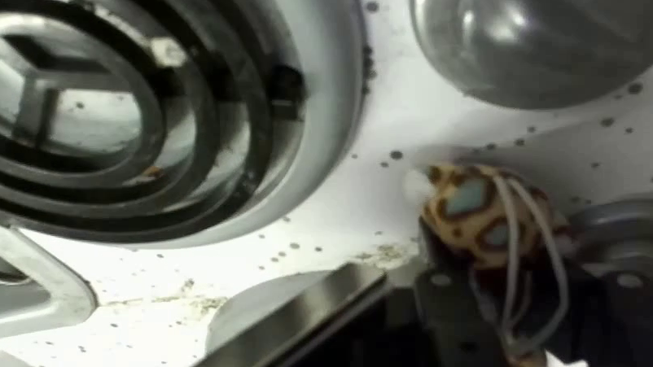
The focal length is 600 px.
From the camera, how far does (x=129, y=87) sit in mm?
126

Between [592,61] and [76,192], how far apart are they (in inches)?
4.91

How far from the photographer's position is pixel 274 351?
10.1 cm

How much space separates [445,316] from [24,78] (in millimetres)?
104

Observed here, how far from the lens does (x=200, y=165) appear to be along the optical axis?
0.140m

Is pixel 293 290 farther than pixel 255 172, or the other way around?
pixel 293 290

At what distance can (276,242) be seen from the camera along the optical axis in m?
0.181

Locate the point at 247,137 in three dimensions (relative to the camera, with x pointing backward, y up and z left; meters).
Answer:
(-0.139, 0.010, 0.018)

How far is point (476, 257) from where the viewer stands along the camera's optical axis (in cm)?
13.8

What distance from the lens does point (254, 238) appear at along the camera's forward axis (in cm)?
18.0

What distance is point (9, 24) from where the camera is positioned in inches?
4.79

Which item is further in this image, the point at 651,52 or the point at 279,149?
the point at 279,149

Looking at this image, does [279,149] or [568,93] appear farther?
[279,149]

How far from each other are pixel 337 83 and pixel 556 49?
0.044 m

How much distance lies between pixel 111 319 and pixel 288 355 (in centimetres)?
15.2

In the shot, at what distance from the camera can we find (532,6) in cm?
10.6

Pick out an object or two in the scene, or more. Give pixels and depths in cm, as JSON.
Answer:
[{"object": "burner", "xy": [100, 72], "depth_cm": 13.3}]

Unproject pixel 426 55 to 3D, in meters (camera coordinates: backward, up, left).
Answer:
(-0.120, 0.026, -0.020)
